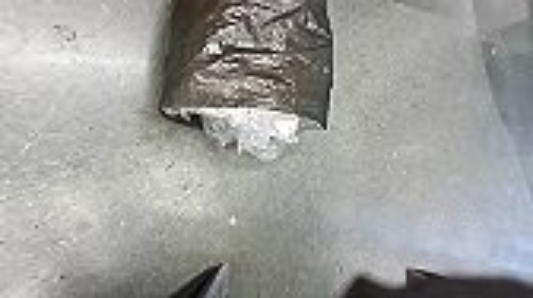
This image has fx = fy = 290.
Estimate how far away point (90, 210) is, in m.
0.468
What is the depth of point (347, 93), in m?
0.819
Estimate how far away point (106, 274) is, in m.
0.475
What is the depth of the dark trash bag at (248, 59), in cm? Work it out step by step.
Actual span ≈ 26.3 cm
Opposite edges: (168, 56), (330, 63)
Apparent span = √((330 - 168)² + (63 - 56)²) = 162 px
Distance = focal length × actual span / apparent span = 290 × 26.3 / 162 = 47.1 cm
